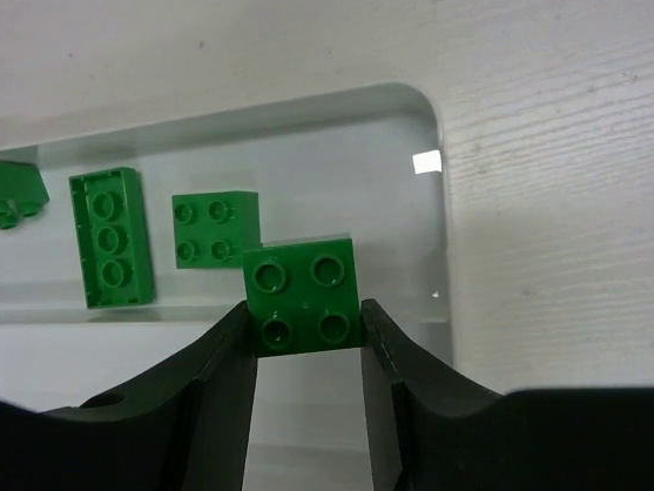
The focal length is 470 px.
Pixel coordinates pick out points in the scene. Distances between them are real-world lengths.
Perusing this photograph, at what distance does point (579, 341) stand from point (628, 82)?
9.6cm

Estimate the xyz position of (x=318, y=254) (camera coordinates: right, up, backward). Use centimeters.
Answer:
(-0.2, -0.2, -13.1)

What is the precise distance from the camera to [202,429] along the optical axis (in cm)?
8.1

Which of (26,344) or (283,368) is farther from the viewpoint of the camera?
(26,344)

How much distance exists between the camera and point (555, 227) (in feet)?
0.575

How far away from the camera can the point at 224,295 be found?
214mm

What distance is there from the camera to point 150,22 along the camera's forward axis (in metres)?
0.219

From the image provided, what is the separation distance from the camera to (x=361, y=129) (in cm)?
19.0

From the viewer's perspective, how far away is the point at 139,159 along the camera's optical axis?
22.0cm

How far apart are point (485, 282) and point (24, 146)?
210 mm

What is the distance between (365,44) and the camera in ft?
0.627

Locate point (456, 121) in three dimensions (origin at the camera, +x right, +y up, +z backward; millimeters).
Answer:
(51, 49, -182)

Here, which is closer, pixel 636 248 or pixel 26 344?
pixel 636 248

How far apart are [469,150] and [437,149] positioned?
12 mm

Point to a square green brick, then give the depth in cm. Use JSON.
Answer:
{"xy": [303, 295], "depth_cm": 13.2}

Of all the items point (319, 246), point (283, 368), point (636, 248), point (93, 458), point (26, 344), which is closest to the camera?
point (93, 458)

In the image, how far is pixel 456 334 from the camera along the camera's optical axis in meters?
0.186

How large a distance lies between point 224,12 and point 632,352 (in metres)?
0.219
